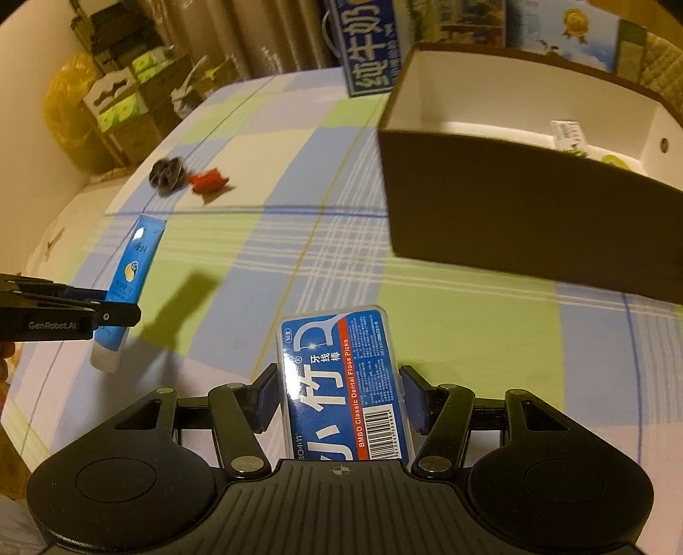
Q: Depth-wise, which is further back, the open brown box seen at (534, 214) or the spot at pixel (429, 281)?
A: The spot at pixel (429, 281)
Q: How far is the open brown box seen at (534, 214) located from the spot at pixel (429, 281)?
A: 9.9 centimetres
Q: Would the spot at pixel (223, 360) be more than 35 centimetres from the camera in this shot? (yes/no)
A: No
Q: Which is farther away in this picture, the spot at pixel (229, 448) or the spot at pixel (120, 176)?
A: The spot at pixel (120, 176)
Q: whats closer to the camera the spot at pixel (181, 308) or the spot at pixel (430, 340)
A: The spot at pixel (430, 340)
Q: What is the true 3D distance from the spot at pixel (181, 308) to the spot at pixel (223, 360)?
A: 8.2 centimetres
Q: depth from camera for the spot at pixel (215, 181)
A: 35.8 centimetres
